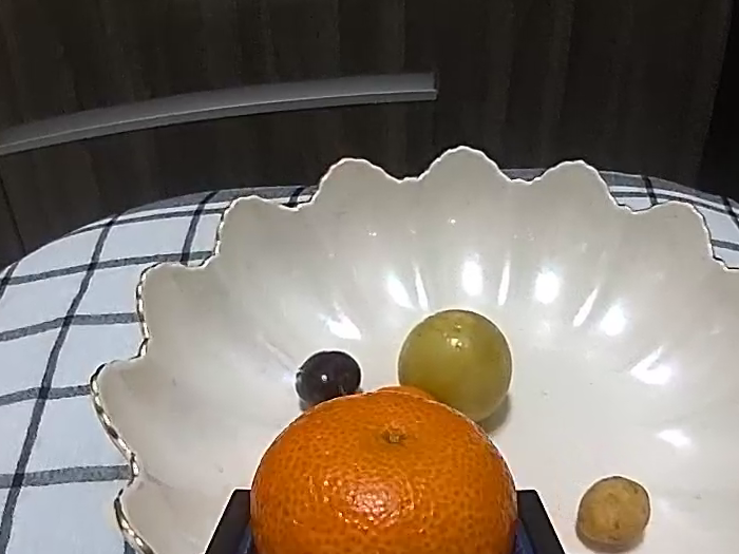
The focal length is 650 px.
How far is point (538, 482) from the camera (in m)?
0.25
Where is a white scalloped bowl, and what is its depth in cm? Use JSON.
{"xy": [657, 363], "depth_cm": 28.6}
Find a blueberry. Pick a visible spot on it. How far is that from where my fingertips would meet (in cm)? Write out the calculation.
Where the fingertips would meet: pixel (381, 510), depth ≈ 13.1 cm
Blueberry: pixel (328, 373), depth ≈ 26.7 cm
Ahead = object depth − fingertip depth = 26.7 − 13.1 = 13.6 cm
Right of the fingertips ≈ -2.2 cm
Down from the fingertips ≈ -2.2 cm
Distance = √(ahead² + right² + down²) = √(13.6² + (-2.2)² + (-2.2)²) = 14.0 cm
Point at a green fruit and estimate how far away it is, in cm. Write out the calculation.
Position in the image: (457, 359)
Opposite edges: (409, 333), (509, 383)
Apparent size = √((509 − 409)² + (383 − 333)²) = 112 px
Real size ≈ 4.5 cm
Depth = focal length × real size ÷ apparent size = 650 × 4.5 ÷ 112 = 26.1 cm
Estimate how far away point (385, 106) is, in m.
0.78
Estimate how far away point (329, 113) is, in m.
0.77
